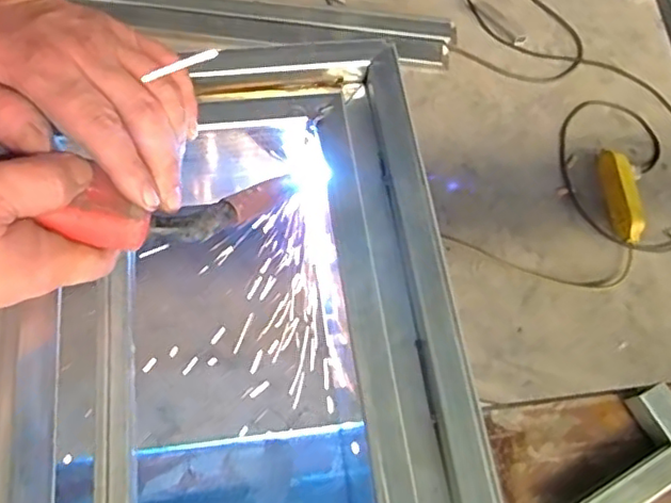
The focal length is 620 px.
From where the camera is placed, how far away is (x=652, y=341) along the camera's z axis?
3.673 ft

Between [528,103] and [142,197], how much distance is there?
1159 mm

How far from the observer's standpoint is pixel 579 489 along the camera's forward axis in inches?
15.62

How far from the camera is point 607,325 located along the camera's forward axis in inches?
45.32

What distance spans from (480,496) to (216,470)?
16.4cm

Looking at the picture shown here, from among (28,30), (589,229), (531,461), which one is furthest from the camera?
(589,229)

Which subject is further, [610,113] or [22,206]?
[610,113]

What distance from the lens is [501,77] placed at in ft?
4.472

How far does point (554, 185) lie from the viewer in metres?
1.261

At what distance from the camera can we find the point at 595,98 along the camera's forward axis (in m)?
1.370

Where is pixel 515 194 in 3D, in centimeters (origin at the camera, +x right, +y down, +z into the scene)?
(35.7, -11.5, 125.3)

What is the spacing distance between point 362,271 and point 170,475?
0.574 ft

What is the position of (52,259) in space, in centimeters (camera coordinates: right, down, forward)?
(-13.2, 0.4, 28.3)

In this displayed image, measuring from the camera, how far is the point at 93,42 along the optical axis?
312mm

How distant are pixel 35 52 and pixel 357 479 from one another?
29.9cm

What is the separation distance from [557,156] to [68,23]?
1126 mm

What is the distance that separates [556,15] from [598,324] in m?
0.720

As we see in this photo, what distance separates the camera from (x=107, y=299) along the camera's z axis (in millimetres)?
348

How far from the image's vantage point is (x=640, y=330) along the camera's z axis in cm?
114.2

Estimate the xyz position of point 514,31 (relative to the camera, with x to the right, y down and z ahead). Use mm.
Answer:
(401, -496, 1399)

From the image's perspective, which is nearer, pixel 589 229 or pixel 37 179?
pixel 37 179

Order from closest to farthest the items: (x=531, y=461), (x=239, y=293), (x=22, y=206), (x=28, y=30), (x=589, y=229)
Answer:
1. (x=22, y=206)
2. (x=28, y=30)
3. (x=531, y=461)
4. (x=239, y=293)
5. (x=589, y=229)

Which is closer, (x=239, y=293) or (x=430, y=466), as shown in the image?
(x=430, y=466)
